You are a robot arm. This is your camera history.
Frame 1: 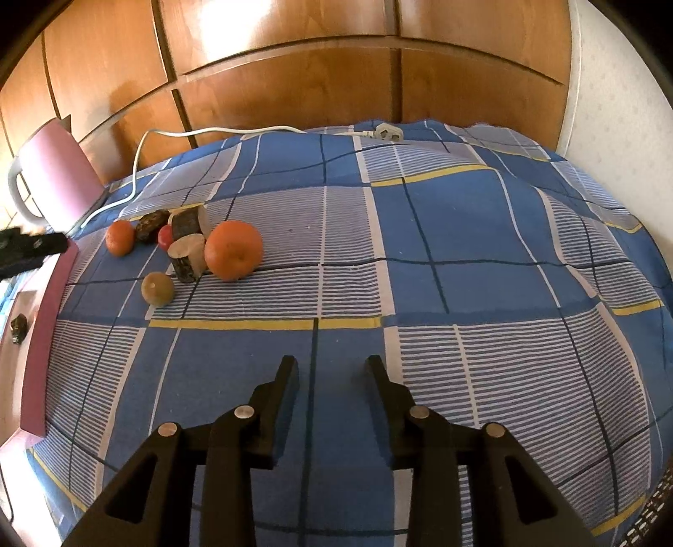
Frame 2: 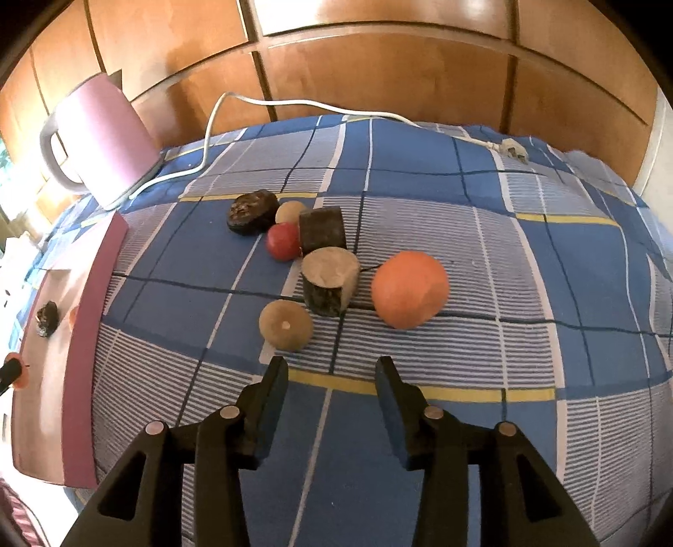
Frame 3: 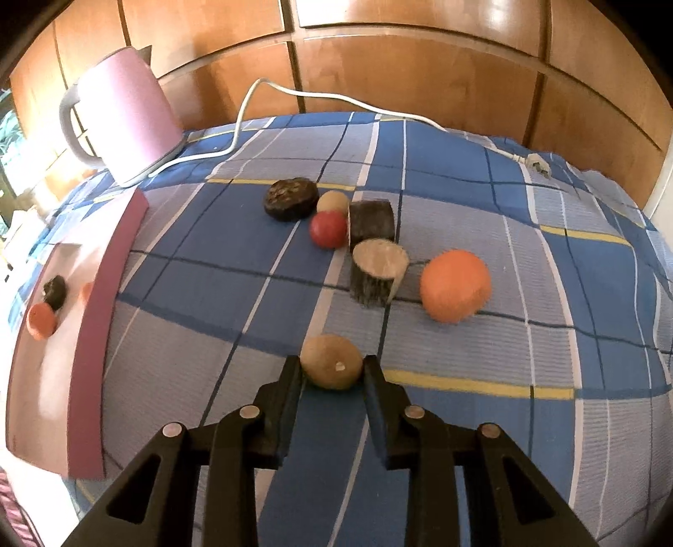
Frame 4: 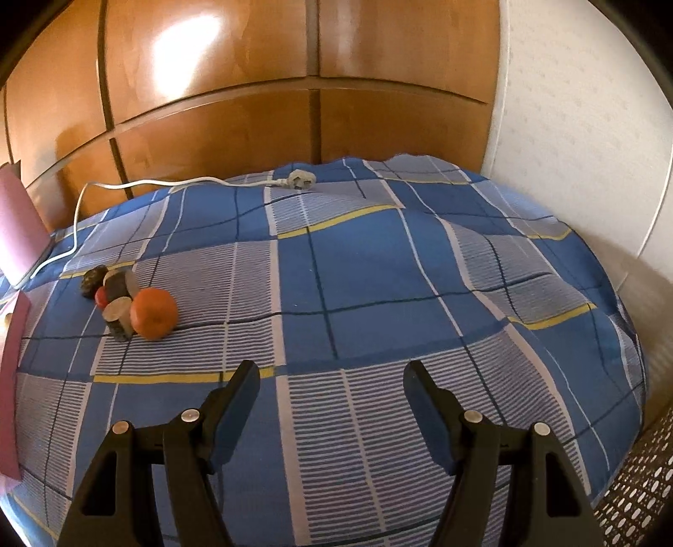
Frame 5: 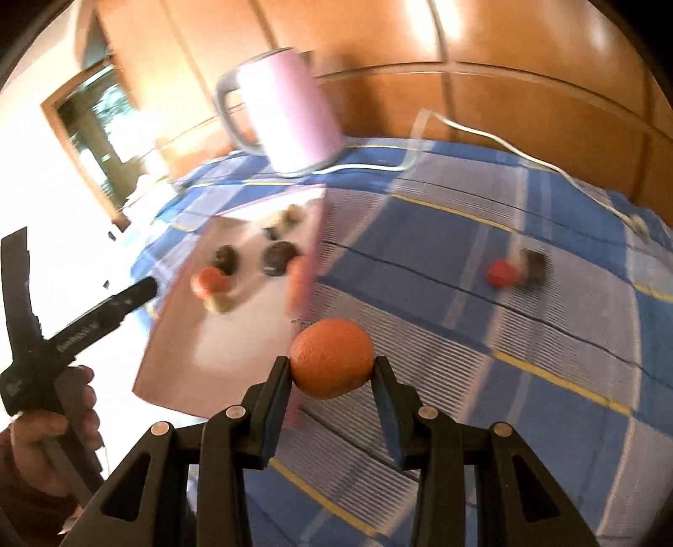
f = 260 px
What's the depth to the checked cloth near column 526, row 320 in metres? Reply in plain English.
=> Approximately 0.170 m.
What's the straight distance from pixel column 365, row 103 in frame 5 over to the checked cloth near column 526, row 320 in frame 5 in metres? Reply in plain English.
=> Roughly 0.495 m in a straight line.
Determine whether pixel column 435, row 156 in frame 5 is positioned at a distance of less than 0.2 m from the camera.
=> no
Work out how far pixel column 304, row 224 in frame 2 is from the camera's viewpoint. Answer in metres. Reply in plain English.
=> Around 0.148 m.
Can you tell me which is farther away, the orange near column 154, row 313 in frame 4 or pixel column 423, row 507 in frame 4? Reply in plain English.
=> My answer is the orange near column 154, row 313 in frame 4.
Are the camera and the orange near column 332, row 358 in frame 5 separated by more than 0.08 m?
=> yes
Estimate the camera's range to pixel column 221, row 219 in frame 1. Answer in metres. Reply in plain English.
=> Looks like 0.224 m.
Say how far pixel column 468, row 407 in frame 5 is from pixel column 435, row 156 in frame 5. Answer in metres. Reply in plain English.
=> approx 0.373 m
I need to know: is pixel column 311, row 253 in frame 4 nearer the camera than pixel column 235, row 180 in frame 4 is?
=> yes
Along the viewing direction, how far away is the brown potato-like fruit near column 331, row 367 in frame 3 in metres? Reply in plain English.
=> Maybe 0.105 m.
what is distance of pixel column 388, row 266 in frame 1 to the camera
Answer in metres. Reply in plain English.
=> It's roughly 0.165 m from the lens.
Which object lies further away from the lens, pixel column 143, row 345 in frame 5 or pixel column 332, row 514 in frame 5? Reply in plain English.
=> pixel column 143, row 345 in frame 5
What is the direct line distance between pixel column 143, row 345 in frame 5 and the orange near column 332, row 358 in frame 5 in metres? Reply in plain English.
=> They're about 0.324 m apart.
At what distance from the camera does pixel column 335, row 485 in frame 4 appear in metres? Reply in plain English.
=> Estimated at 0.105 m.
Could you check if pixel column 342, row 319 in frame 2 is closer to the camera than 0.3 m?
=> yes
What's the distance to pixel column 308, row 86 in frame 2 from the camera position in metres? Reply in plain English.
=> It's roughly 0.302 m from the lens.
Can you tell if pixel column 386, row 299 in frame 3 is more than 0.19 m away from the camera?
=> no
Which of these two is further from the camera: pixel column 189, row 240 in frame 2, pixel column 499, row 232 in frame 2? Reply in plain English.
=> It would be pixel column 189, row 240 in frame 2.
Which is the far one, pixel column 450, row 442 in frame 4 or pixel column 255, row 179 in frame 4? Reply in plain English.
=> Pixel column 255, row 179 in frame 4 is farther.
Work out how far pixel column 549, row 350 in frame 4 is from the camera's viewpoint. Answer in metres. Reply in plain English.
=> About 0.157 m.
